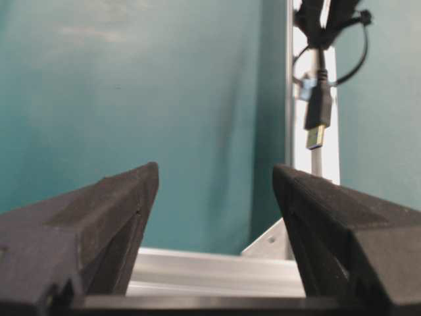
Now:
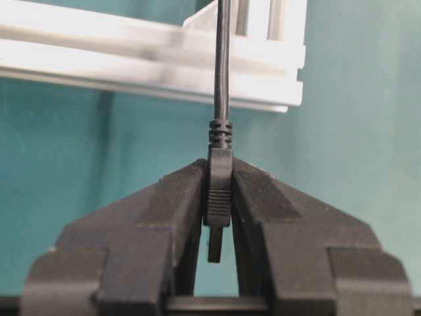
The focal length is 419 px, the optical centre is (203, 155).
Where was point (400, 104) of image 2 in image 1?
out of view
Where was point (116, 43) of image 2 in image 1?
[191, 274]
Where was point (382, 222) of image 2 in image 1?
out of view
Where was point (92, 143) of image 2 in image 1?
out of view
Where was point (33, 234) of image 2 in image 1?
out of view
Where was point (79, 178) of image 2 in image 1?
out of view
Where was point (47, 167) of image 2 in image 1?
out of view
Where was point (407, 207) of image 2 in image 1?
out of view
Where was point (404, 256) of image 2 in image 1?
out of view
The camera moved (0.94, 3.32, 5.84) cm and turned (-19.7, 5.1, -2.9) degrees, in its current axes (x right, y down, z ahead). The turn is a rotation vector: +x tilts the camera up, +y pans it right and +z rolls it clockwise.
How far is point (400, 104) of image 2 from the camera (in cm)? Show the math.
Match in image 1: out of view, so can't triangulate
Depth by eye ≈ 24.0 cm
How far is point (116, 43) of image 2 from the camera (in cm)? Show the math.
Match in image 1: (191, 274)
Lens distortion: small
Without the rotation = (191, 274) rotated by (19.7, -5.1, 2.9) degrees = (152, 125)
Disparity in y = 125 - 43 = 82 px
Pixels from centre = 125 - 155 = -30 px
Depth = (focal length × move down - pixels from centre × move ahead) / disparity = (419 × 3.32 - (-30) × 5.84) / 82 = (1391.08 - (-175.2)) / 82 = 1566.28 / 82 = 19.1 cm
